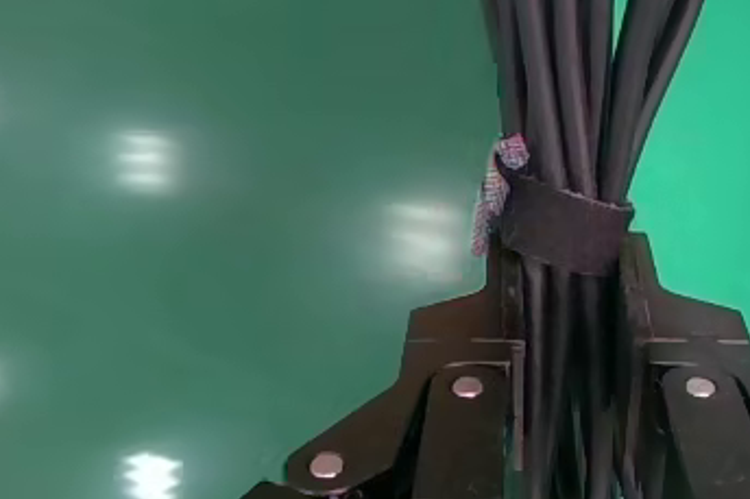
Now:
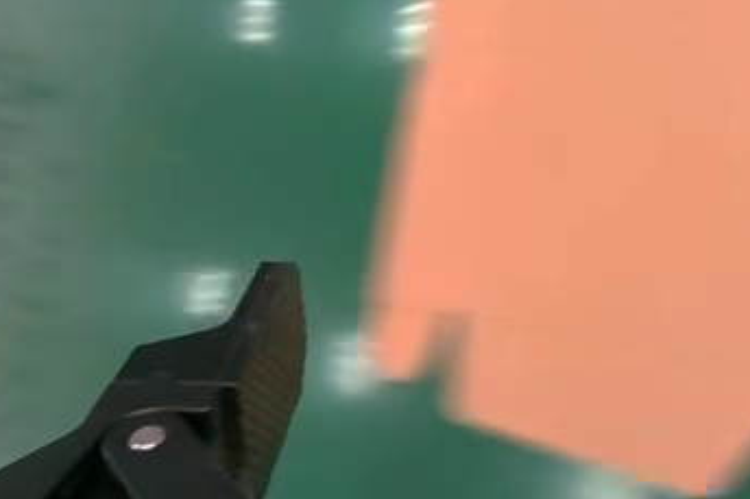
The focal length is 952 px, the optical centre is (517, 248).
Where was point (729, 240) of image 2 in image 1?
out of view
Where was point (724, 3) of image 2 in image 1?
out of view
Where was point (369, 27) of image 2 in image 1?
out of view
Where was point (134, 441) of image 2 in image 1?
on the gripper
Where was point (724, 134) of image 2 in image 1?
out of view
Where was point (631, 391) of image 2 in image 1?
out of view
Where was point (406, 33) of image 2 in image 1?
out of view
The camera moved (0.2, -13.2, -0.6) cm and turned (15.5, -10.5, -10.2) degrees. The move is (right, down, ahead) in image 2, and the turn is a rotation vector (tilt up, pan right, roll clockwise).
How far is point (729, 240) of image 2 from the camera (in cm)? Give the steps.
In image 1: out of view, so can't triangulate
Depth ≈ 38.9 cm
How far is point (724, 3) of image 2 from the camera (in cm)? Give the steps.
In image 1: out of view, so can't triangulate
Depth ≈ 39.8 cm
